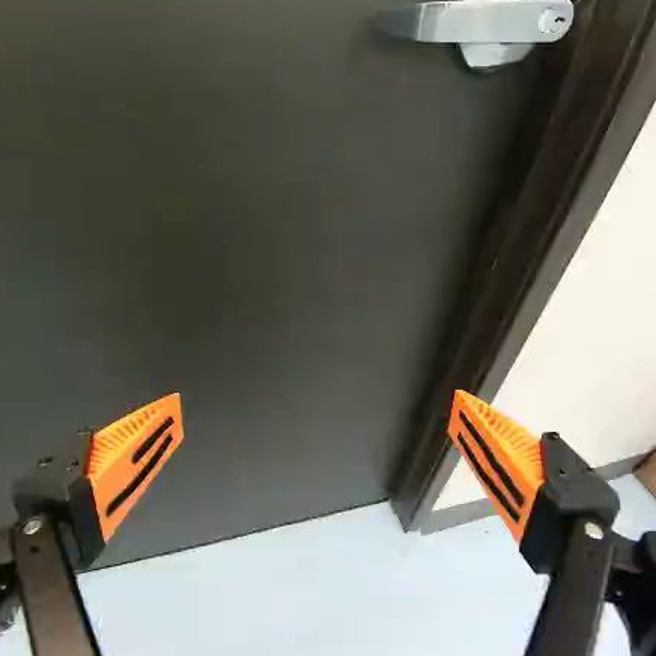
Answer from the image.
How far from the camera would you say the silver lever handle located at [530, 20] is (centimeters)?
I'd estimate 25.7 centimeters.
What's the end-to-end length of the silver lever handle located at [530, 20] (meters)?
It measures roughly 0.145 meters.
